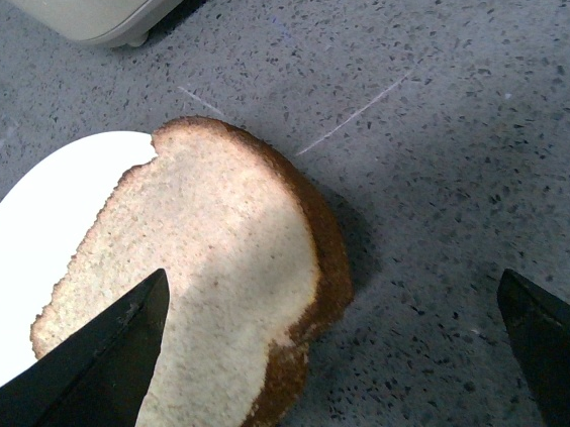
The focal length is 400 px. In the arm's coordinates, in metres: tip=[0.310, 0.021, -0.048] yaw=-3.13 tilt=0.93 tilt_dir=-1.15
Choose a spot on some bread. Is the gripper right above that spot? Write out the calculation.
Bread: at (202, 277)
Where the gripper would land: (324, 279)
Error right in the picture ≈ -0.042 m
Error up in the picture ≈ 0.002 m
Picture right, in the arm's axes = (cos(yaw), sin(yaw)) = (cos(-3.13), sin(-3.13)) = (-1.000, -0.012)
Picture up, in the arm's axes = (-sin(yaw), cos(yaw)) = (0.012, -1.000)
Move = error right × picture right + error up × picture up = -0.042 × (-1.000, -0.012) + 0.002 × (0.012, -1.000) = (0.042, -0.001) m
Goal = tip + move = (0.310, 0.021) + (0.042, -0.001) = (0.352, 0.020) m
Length of the move = √(0.042² + (-0.001)²) = 0.042 m
Lined up (within 0.02 m)? 0.042 ≥ 0.02, so no
